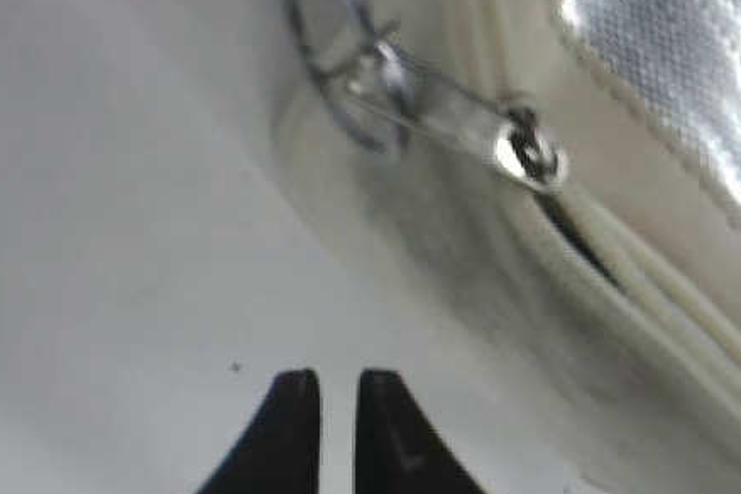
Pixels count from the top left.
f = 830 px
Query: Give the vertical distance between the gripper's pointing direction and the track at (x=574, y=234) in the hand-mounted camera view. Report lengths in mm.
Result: 35 up
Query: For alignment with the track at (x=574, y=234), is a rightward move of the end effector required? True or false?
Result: True.
